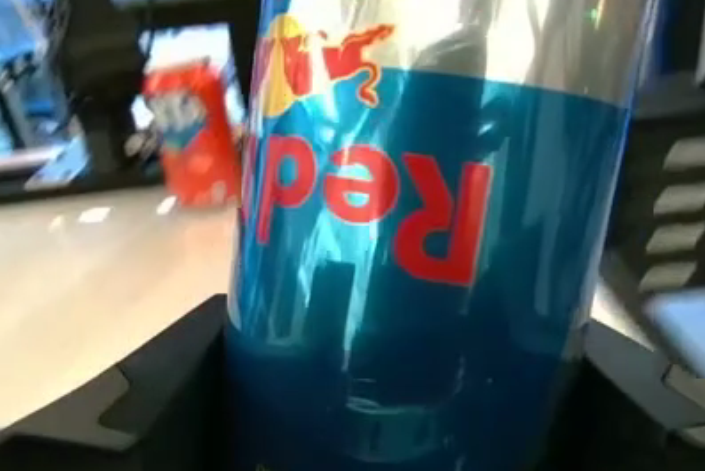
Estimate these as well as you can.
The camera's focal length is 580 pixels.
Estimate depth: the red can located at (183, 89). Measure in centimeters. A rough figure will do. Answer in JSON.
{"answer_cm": 45}
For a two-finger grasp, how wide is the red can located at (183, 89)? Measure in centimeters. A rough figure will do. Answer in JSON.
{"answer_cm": 6}
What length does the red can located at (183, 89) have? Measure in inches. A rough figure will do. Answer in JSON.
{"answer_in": 5}
